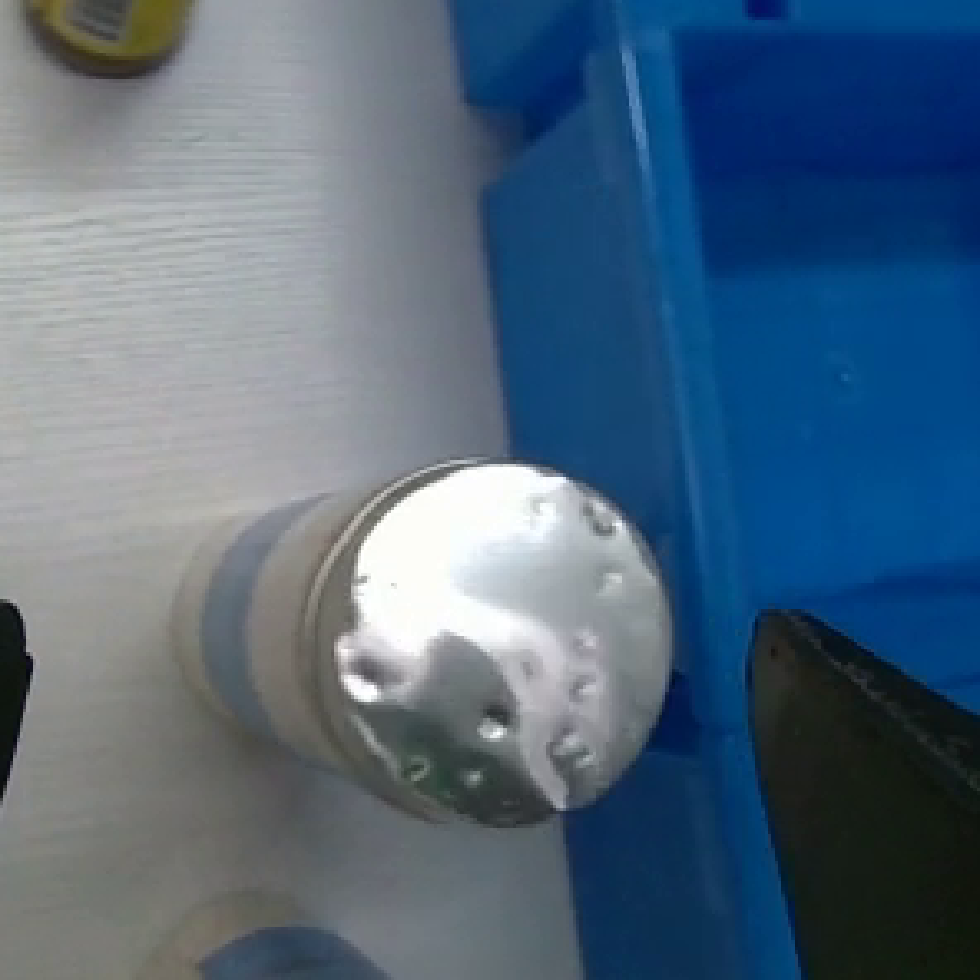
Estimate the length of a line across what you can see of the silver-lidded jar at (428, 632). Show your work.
Physical span ~ 5.5 cm
Edges: (355, 780), (515, 460)
Span in the image = sqrt((515 - 355)**2 + (780 - 460)**2) = 358 px
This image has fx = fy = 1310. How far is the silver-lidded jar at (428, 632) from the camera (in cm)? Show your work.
Distance = focal length * physical span / span in the image = 1310 * 5.5 / 358 = 20.1 cm
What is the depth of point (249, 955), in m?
0.279
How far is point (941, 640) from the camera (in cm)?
27.6
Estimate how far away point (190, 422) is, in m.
0.336
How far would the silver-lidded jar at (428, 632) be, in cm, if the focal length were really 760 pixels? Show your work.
Distance = focal length * physical span / span in the image = 760 * 5.5 / 358 = 11.7 cm
